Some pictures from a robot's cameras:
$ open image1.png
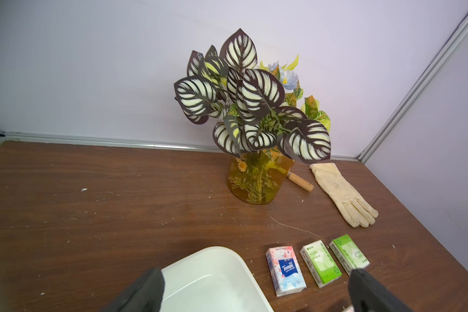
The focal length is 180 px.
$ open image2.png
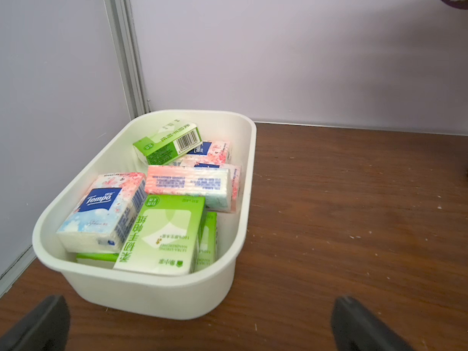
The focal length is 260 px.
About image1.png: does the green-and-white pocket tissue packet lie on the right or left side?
right
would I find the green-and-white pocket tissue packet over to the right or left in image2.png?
left
